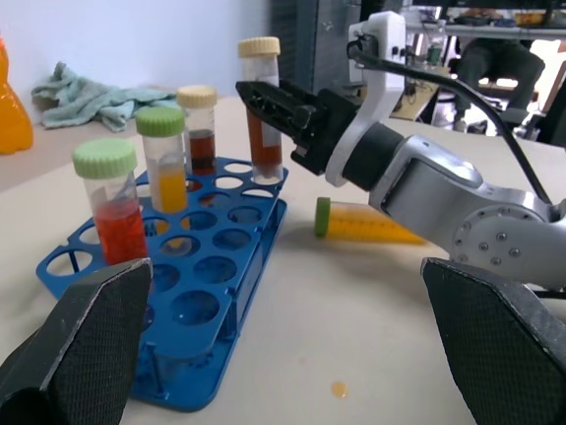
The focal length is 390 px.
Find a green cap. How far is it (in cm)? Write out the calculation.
Location: (107, 158)
Edge pixels: (72, 162), (135, 155)
Size in the image = √((135 - 72)² + (162 - 155)²) = 63 px
Physical size ≈ 3.3 cm
Depth = focal length × physical size / size in the image = 390 × 3.3 / 63 = 20.4 cm
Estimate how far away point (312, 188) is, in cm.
43.5
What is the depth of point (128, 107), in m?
0.642
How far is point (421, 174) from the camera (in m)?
0.259
